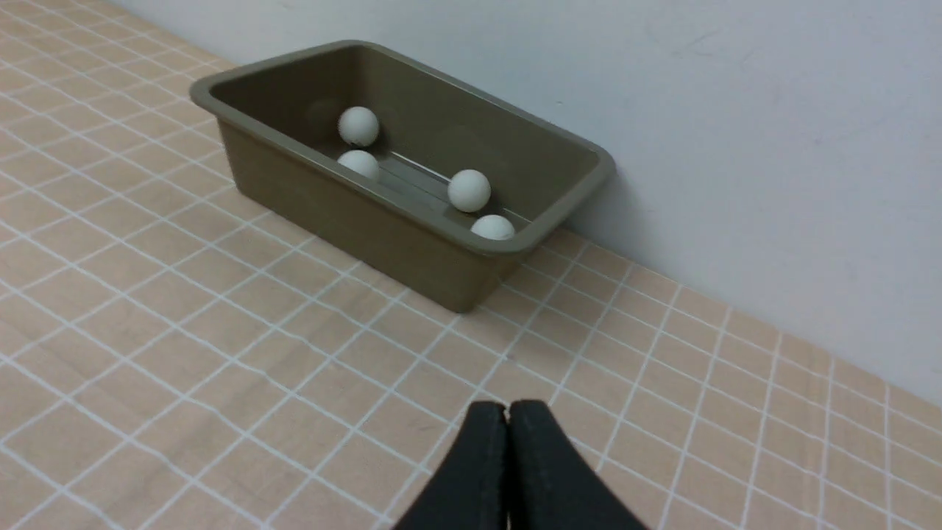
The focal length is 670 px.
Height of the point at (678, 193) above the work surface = 8.1 centimeters
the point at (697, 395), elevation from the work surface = 0.0 centimeters
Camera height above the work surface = 33.6 centimeters
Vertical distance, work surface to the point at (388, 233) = 5.2 centimeters
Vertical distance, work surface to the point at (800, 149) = 15.9 centimeters
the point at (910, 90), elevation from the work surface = 22.8 centimeters
